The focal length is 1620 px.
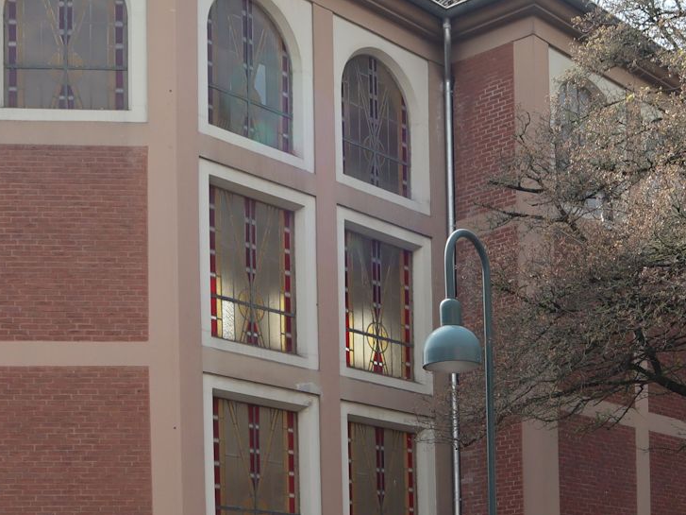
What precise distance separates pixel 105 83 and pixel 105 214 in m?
1.79

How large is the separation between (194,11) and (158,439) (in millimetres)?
5491

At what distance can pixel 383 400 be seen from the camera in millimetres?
23394

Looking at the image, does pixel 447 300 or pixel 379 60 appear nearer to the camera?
pixel 447 300

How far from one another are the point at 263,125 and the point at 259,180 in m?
0.95

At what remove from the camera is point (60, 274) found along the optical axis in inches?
795

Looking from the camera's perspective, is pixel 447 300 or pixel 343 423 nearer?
pixel 447 300

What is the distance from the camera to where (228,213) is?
70.7 feet

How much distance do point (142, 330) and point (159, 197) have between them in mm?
1672

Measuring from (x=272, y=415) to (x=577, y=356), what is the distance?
207 inches

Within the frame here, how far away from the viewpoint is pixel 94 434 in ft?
65.2

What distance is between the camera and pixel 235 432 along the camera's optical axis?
21.1 m

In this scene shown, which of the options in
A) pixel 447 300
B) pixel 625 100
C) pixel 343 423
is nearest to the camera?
pixel 447 300

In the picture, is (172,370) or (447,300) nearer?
(447,300)

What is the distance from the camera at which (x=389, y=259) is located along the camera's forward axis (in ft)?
80.1

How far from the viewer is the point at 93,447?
19.8 m

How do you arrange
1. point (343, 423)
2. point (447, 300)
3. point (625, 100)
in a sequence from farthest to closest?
1. point (343, 423)
2. point (625, 100)
3. point (447, 300)

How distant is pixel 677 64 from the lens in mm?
18323

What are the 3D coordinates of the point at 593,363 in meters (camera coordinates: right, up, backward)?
(2.89, -1.22, -18.48)

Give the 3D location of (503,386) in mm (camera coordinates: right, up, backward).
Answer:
(1869, -1498, -18775)

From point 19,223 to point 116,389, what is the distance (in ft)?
7.75

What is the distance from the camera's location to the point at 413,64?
2479cm

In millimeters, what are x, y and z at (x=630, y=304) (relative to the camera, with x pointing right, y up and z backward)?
(3111, -508, -17317)
